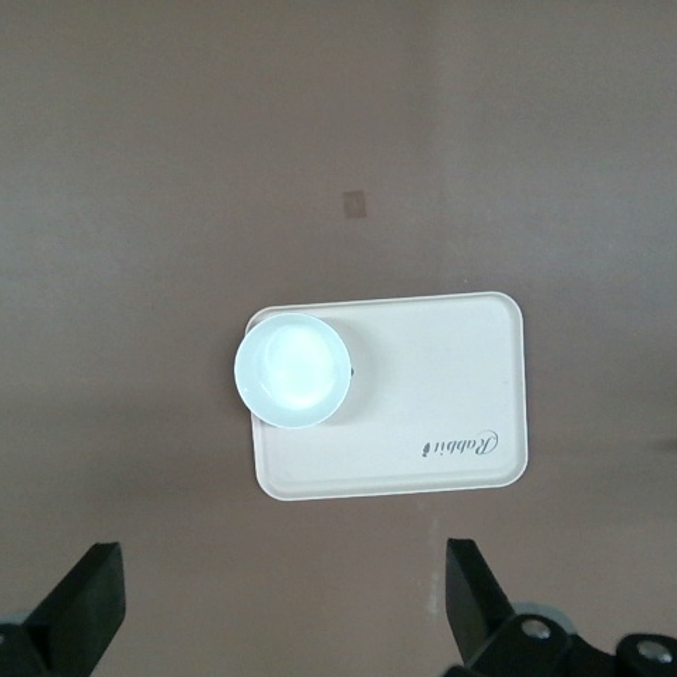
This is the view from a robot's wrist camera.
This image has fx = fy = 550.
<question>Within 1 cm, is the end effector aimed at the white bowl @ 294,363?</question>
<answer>no</answer>
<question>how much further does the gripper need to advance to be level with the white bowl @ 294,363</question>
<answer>About 431 mm along the axis.</answer>
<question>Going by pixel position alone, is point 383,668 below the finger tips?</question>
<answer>Yes.</answer>
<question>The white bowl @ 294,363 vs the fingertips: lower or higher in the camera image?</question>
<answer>The white bowl @ 294,363 is higher in the camera image.</answer>
